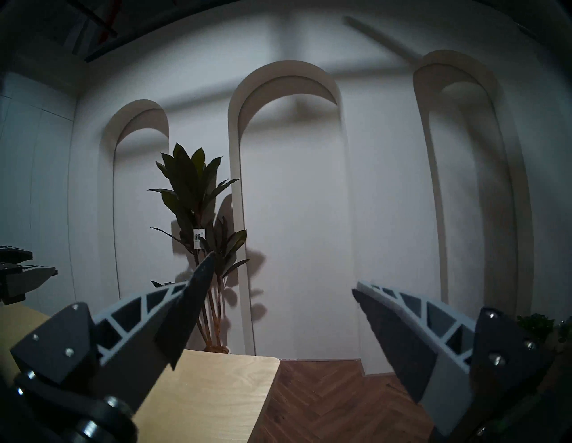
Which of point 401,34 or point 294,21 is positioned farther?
point 294,21

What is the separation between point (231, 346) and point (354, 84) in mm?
1981

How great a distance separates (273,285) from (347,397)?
0.85m

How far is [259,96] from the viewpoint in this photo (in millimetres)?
1674

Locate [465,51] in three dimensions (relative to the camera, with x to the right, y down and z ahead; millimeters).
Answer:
(1388, -1306, 1228)

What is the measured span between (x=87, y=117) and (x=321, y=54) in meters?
2.24

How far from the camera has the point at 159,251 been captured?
69.49 inches

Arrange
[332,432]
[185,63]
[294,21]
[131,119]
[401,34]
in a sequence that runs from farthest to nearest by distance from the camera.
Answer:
[131,119] > [185,63] > [294,21] > [401,34] > [332,432]

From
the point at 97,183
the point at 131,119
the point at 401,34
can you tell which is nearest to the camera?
the point at 401,34

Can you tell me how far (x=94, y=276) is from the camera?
5.508 feet

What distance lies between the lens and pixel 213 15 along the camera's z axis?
1.57 m

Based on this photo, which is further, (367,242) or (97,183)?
(97,183)

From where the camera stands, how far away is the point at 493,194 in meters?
1.35

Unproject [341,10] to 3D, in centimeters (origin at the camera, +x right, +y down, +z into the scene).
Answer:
(45.7, -165.0, 139.2)

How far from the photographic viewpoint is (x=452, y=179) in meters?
1.42

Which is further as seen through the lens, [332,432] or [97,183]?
[97,183]

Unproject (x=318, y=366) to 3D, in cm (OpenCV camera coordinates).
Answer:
(25.3, 102.0, 145.3)

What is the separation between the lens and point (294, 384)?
4.185ft

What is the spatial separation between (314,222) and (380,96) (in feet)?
3.15

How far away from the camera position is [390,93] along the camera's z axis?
4.336 feet

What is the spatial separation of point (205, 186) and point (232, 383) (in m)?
1.19

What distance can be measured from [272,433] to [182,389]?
37.78 inches

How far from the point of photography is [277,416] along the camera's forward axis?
1.00 metres
